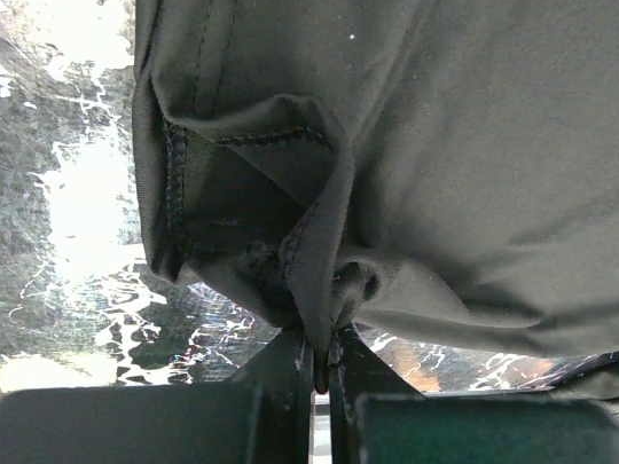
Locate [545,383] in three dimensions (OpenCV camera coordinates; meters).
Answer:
(0.209, 0.134, 0.380)

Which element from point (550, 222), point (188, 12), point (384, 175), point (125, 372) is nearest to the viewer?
point (188, 12)

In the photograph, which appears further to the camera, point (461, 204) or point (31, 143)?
point (461, 204)

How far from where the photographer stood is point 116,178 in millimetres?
136

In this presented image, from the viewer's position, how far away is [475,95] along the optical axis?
13.2cm

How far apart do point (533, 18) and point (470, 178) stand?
5.8cm

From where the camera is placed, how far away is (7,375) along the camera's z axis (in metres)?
0.225

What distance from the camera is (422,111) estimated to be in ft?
0.438

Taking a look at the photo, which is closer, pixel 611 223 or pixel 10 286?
pixel 10 286

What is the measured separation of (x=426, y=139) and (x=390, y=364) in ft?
0.262

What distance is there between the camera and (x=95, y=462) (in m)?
0.030

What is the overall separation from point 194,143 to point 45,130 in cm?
3.8

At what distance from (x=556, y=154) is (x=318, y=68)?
0.095 metres

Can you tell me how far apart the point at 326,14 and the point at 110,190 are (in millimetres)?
83

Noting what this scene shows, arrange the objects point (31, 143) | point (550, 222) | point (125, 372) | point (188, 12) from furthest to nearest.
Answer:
point (125, 372) > point (550, 222) > point (31, 143) > point (188, 12)

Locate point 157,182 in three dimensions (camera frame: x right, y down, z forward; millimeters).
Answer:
(-46, -15, 137)

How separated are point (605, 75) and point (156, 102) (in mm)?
131

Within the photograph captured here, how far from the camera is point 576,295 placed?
0.811 ft

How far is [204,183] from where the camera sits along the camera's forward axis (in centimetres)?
14.4

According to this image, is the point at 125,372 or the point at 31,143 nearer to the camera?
the point at 31,143

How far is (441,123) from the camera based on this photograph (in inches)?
5.44

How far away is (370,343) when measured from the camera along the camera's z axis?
0.103 metres

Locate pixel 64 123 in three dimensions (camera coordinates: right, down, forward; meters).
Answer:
(-0.064, -0.028, 0.120)
